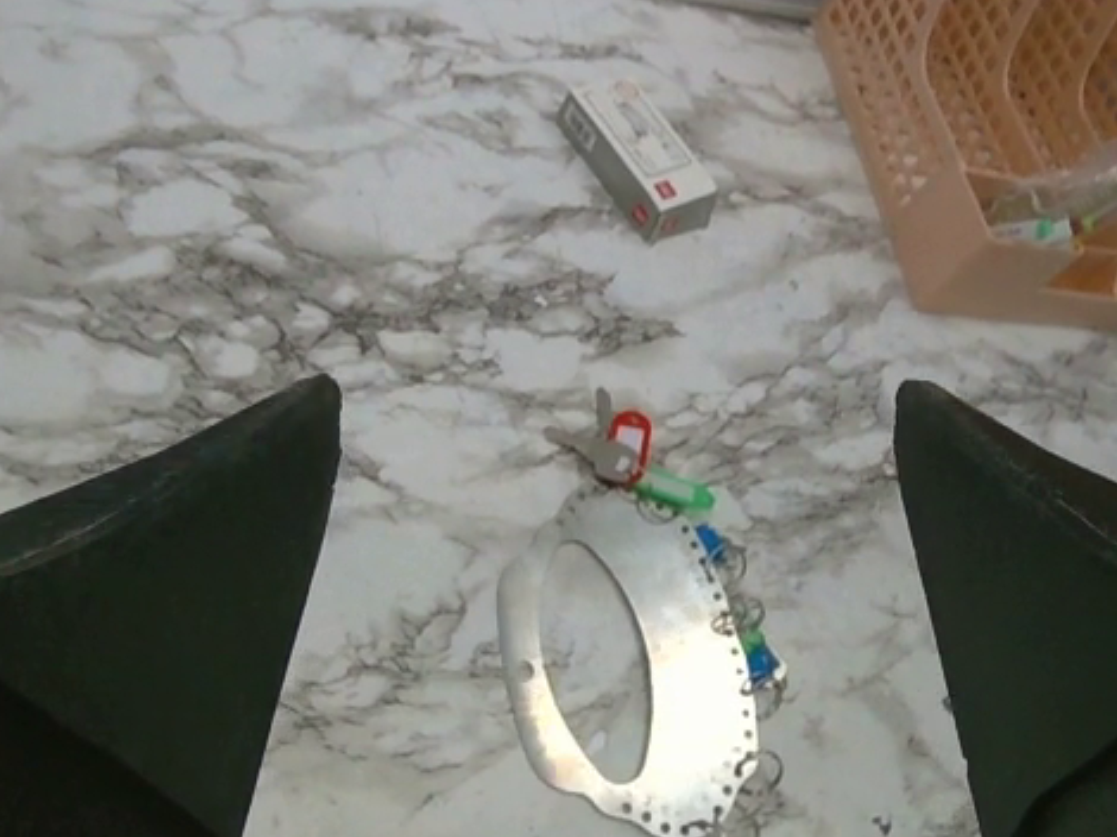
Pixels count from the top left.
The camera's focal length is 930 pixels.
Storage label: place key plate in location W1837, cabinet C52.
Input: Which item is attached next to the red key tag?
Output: A green tag is next to the red key tag.
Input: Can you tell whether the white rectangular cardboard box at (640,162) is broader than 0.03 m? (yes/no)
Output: yes
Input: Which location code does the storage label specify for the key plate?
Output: The storage label specifies location W1837.
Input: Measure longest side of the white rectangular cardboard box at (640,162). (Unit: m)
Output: Roughly 0.122 m at its longest.
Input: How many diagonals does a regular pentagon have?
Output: Five diagonals
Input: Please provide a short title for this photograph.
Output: Key Holder on a Marbled Surface
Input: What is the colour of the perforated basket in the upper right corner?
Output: Light orange or peach
